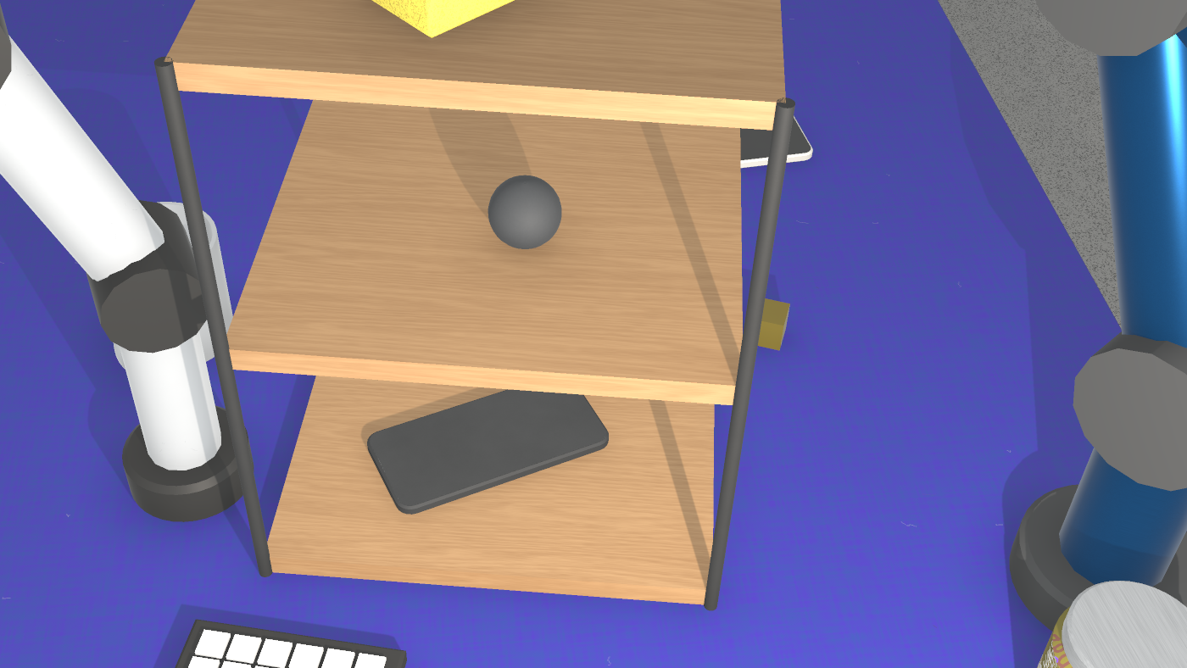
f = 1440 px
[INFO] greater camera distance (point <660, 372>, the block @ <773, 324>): the block @ <773, 324>
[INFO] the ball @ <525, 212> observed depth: 814 millimeters
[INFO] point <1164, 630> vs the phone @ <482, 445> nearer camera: point <1164, 630>
